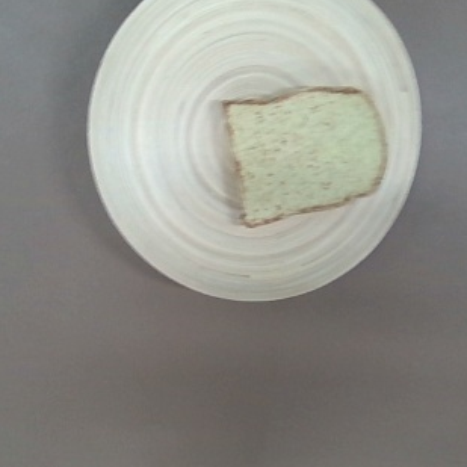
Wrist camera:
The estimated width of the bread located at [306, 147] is 0.14 m.
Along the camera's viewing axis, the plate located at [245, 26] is 0.51 m out.
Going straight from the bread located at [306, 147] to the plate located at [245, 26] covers 0.12 m.
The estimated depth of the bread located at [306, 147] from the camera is 0.54 m.
